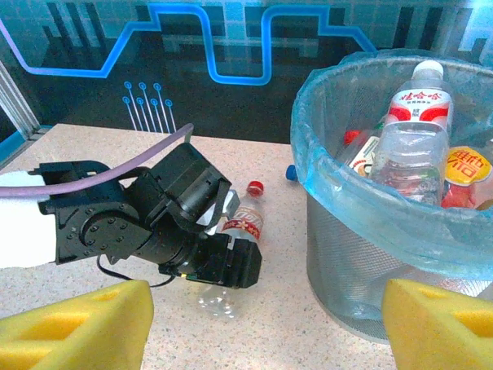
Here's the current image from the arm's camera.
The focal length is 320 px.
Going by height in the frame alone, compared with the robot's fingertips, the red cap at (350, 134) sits higher.
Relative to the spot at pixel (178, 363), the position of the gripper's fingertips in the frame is higher.
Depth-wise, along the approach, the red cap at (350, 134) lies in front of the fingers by 33.8 centimetres.
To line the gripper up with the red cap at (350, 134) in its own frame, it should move 11.5 centimetres to the right and 6.3 centimetres down.
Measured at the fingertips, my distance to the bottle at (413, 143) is 25.3 centimetres.
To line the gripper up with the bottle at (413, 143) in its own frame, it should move 13.8 centimetres to the right and 3.0 centimetres down.
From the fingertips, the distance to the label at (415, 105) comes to 28.3 centimetres.
